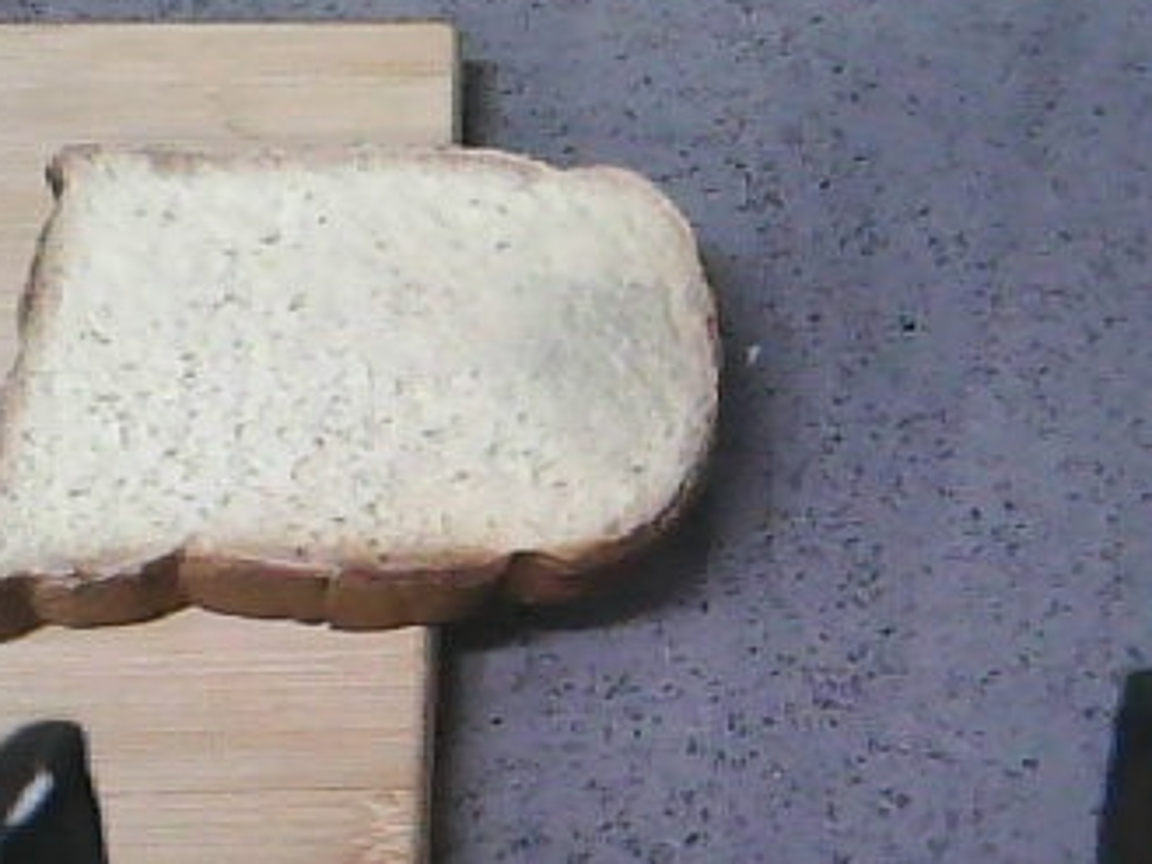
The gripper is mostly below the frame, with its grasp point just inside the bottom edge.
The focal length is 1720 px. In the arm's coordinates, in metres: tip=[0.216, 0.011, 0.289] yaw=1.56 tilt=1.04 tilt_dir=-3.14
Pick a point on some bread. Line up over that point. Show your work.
Bread: at (327, 386)
Where the gripper would land: below the picture
Gap right in the picture ≈ -0.059 m
Gap up in the picture ≈ 0.154 m
Picture right, in the arm's axes = (cos(yaw), sin(yaw)) = (cos(1.56), sin(1.56)) = (0.011, 1.000)
Picture up, in the arm's axes = (-sin(yaw), cos(yaw)) = (-1.000, 0.011)
Move = gap right × picture right + gap up × picture up = -0.059 × (0.011, 1.000) + 0.154 × (-1.000, 0.011) = (-0.155, -0.057) m
New position = tip + move = (0.216, 0.011) + (-0.155, -0.057) = (0.061, -0.046) m
Length of the move = √((-0.155)² + (-0.057)²) = 0.165 m
Lined up before moving (within 0.02 m)? 0.165 ≥ 0.02, so no
